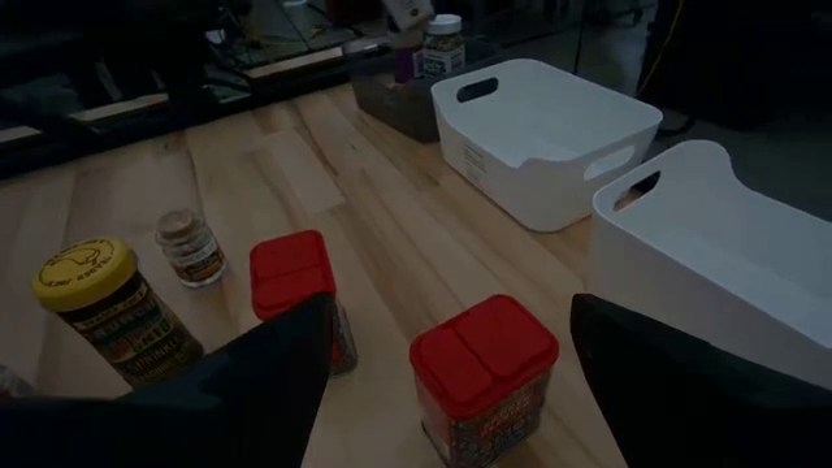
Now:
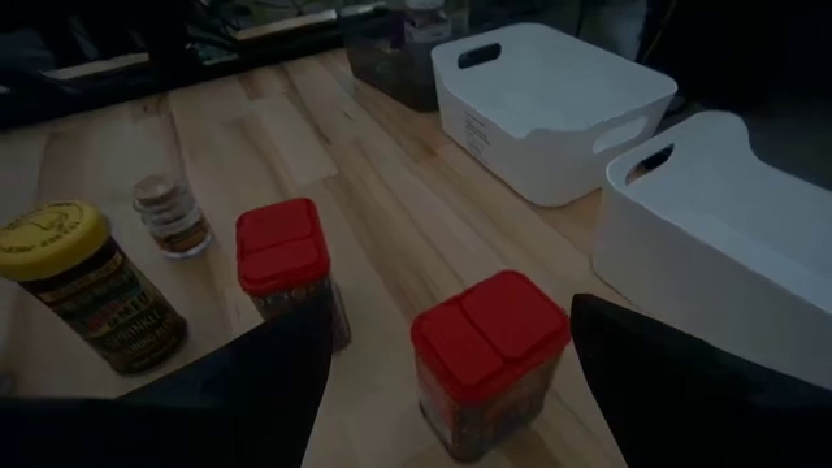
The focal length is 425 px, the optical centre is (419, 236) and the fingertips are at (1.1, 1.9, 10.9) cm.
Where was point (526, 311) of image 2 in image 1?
[515, 333]
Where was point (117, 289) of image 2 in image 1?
[142, 317]
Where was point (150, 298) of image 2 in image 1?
[170, 325]
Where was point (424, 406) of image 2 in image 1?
[425, 424]
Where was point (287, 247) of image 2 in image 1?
[297, 276]
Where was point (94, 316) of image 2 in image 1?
[120, 342]
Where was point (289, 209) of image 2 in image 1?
[298, 241]
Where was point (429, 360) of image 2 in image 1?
[426, 379]
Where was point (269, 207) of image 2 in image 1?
[280, 239]
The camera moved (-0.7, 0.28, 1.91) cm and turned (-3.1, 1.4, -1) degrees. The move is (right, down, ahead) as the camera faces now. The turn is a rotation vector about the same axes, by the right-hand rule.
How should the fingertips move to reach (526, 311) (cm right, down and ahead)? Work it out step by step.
In image 1: (515, 333)
Lens distortion: small
With the camera's turn undone = (515, 333) rotated by (3.1, -1.4, 1) degrees = (502, 310)
Parallax in x = 502 - 526 = -24 px
Pixels from centre = 502 - 419 = 83 px
Depth = (focal length * move right - pixels from centre * move ahead) / parallax = (425 * (-0.7) - 83 * 1.91) / (-24) = (-297.5 - 158.53) / (-24) = -456.03 / (-24) = 19.0 cm
Right of the camera = (x - centre x) * depth / focal length = (526 - 419) * 19.0 / 425 = 4.8 cm
Down from the camera = (y - centre y) * depth / focal length = (311 - 236) * 19.0 / 425 = 3.4 cm
From the fingertips = (right, down, depth) - fingertips = (4.8, 3.4, 19.0) - (1.1, 1.9, 10.9) = (3.7, 1.5, 8.1) cm
Between the fingers? no
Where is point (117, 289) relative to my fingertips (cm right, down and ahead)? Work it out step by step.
In image 1: (142, 317)
Lens distortion: small
With the camera's turn undone = (142, 317) rotated by (3.1, -1.4, 1) degrees = (128, 290)
Parallax in x = 128 - 117 = 11 px
Pixels from centre = 128 - 419 = -291 px
Depth = (focal length * move right - pixels from centre * move ahead) / parallax = (425 * (-0.7) - (-291) * 1.91) / 11 = (-297.5 - (-555.81)) / 11 = 258.31 / 11 = 23.5 cm
Right of the camera ≈ -16.9 cm
Down from the camera ≈ 3.0 cm
From the fingertips = (right, down, depth) - fingertips = (-16.9, 3.0, 23.5) - (1.1, 1.9, 10.9) = (-18.0, 1.1, 12.6) cm
Between the fingers? no
